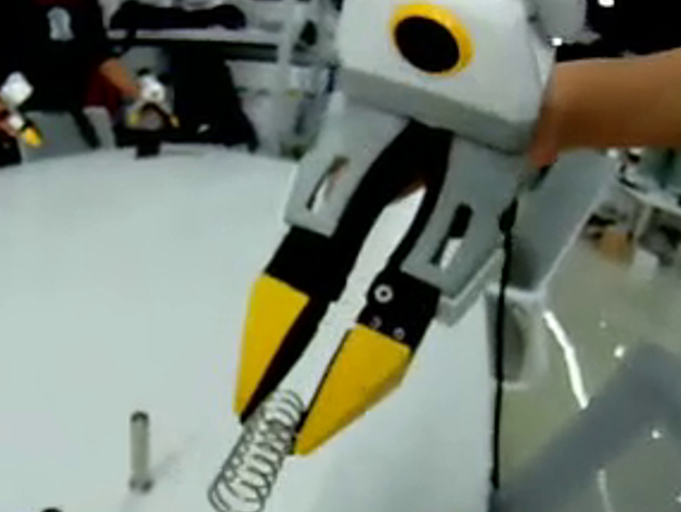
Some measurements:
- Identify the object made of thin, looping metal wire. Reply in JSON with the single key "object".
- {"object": "spring"}
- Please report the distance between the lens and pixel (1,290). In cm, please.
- ~48.8 cm
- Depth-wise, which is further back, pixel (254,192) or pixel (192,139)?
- pixel (192,139)
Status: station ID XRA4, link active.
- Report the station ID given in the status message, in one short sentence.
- The station ID is XRA4.
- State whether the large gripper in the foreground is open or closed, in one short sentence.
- The gripper is partly open, with a gap between its jaws.
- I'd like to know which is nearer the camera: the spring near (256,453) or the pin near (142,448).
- the spring
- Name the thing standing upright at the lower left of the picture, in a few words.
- a small metal peg
